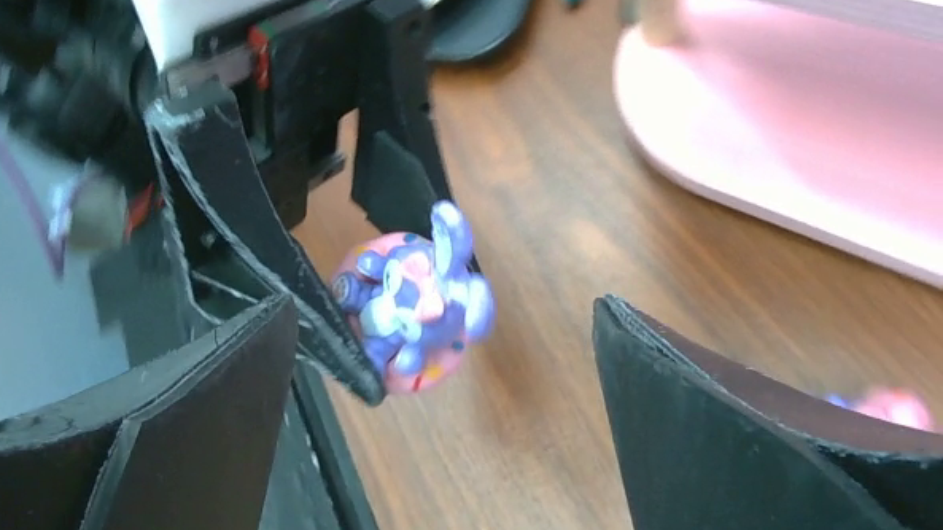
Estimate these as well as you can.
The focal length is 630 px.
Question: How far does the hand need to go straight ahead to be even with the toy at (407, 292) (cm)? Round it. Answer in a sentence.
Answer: In the pointing direction, the distance still to close between the jaws and the toy at (407, 292) is 3 cm.

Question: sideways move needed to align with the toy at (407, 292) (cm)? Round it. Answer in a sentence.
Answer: Compared with the fingertips, the toy at (407, 292) sits off to the side by 1 cm to the left.

